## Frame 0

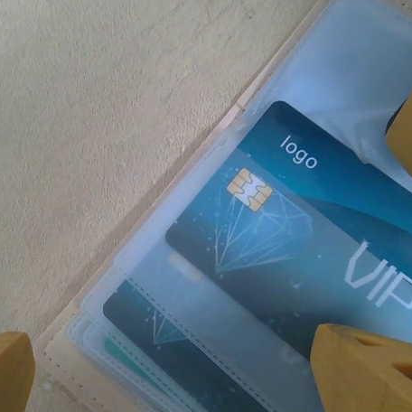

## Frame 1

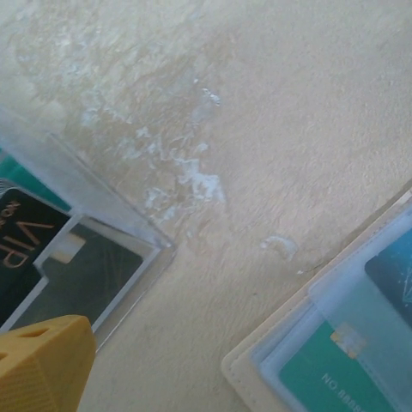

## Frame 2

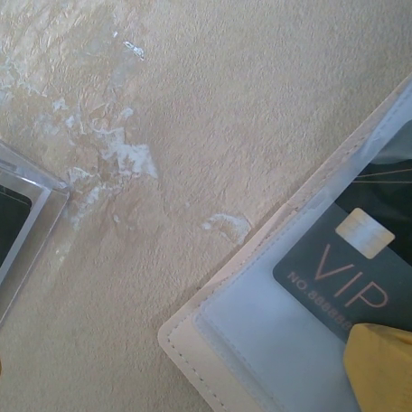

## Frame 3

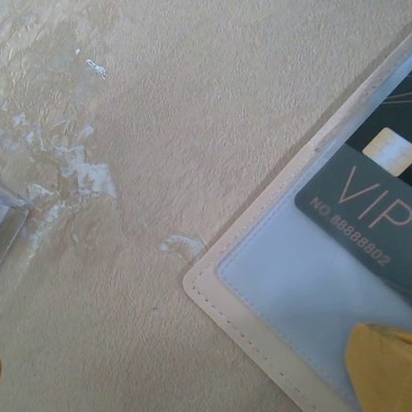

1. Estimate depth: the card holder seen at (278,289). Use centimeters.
10.3 cm.
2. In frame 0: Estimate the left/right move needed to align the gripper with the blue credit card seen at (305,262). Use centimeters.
Right: 3.9 cm.
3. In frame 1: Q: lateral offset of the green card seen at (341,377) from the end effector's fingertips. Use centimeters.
Right: 3.1 cm.
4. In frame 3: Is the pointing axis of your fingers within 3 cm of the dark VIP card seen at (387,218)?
Nope.
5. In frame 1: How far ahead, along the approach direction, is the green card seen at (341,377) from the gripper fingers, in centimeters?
1.1 cm.
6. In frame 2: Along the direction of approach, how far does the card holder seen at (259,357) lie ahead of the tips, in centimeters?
0.6 cm.
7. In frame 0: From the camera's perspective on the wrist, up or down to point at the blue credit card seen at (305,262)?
Up.
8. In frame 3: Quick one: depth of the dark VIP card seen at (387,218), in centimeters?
9.6 cm.
